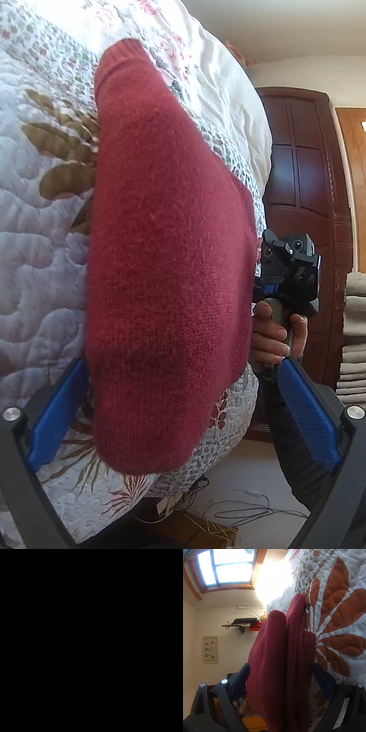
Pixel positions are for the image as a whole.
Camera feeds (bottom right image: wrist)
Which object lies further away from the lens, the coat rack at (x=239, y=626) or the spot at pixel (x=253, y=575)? coat rack at (x=239, y=626)
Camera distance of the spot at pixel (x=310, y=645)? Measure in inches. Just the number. 4.3
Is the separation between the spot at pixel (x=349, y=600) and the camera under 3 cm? no
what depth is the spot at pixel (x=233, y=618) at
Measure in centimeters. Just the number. 262.7
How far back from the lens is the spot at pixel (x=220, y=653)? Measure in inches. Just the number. 92.8
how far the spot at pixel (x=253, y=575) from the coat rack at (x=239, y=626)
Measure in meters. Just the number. 1.466
